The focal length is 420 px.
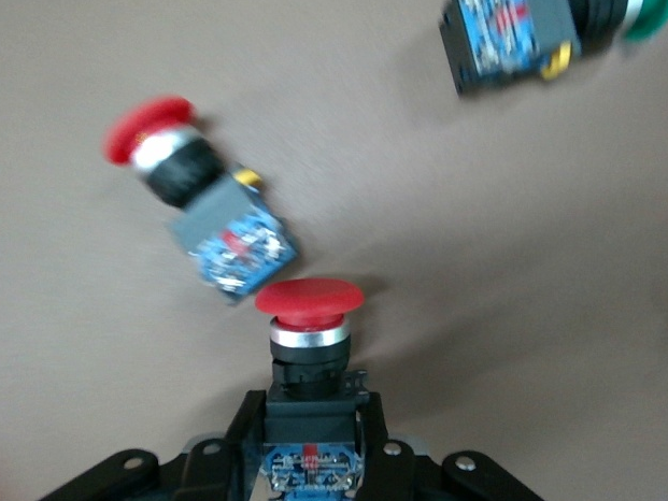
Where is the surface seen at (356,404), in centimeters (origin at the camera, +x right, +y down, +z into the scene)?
(0.8, 5.3, 14.3)

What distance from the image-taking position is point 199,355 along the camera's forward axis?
187 millimetres

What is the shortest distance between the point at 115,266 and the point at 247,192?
0.076 m

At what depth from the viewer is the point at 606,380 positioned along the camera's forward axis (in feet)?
0.610

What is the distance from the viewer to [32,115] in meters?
0.182

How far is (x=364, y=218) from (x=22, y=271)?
15.4cm

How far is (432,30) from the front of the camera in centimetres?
18.0

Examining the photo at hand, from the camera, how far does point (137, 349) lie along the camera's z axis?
7.36 inches

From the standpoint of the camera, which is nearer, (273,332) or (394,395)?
(273,332)

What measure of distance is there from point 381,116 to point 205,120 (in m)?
0.076

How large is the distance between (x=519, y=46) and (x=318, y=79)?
0.080 m

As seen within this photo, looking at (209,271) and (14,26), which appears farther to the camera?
(14,26)

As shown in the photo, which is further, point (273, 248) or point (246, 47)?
point (246, 47)

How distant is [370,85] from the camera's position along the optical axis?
0.594 ft

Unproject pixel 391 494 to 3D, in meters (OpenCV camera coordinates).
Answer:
(0.013, 0.054, 0.090)

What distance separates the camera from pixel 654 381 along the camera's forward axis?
7.31 inches

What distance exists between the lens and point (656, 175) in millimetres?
182
